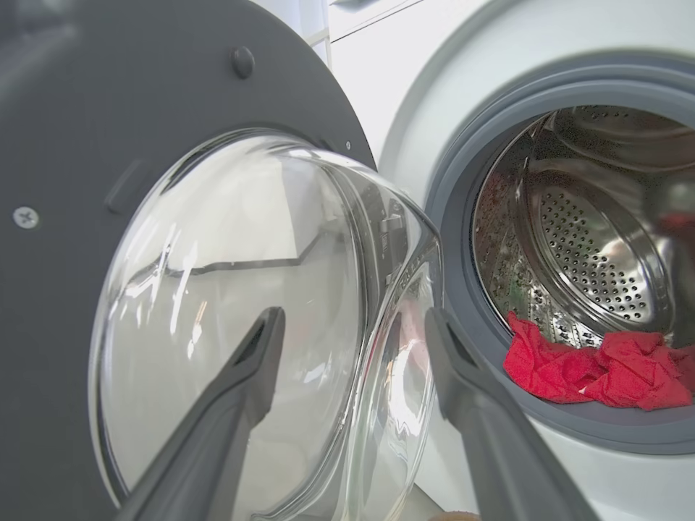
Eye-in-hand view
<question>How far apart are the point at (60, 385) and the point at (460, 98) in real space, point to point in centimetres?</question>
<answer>approximately 36.1 cm</answer>
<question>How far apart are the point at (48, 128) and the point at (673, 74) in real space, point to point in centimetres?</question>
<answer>approximately 32.3 cm</answer>
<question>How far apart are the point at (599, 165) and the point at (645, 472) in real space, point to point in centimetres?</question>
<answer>approximately 45.9 cm</answer>
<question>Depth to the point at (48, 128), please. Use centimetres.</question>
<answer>approximately 13.0 cm</answer>
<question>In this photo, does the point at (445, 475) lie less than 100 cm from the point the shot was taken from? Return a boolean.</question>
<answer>true</answer>
